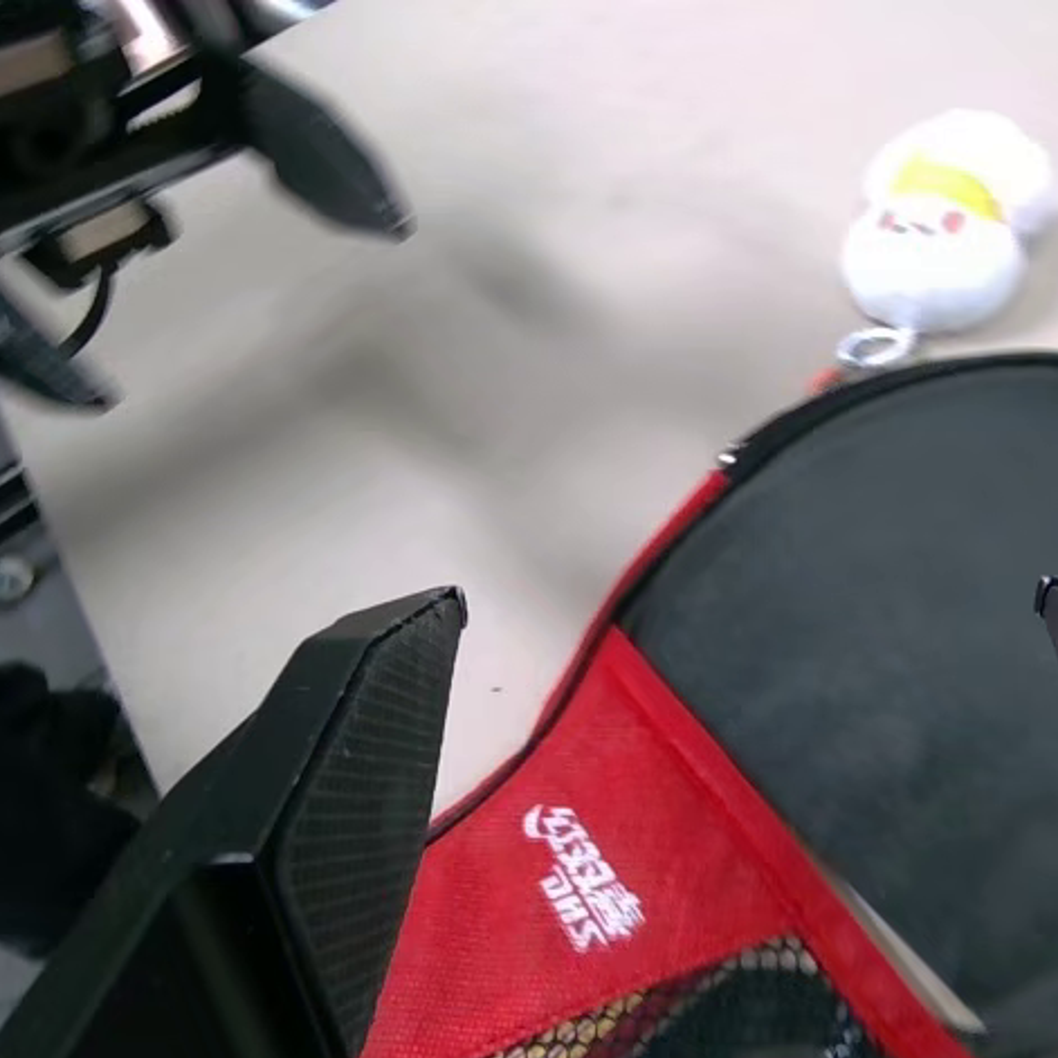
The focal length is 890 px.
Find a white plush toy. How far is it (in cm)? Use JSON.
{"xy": [955, 192], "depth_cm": 27.8}
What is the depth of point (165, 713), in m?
0.265
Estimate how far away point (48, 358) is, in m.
0.178
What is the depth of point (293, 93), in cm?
22.0
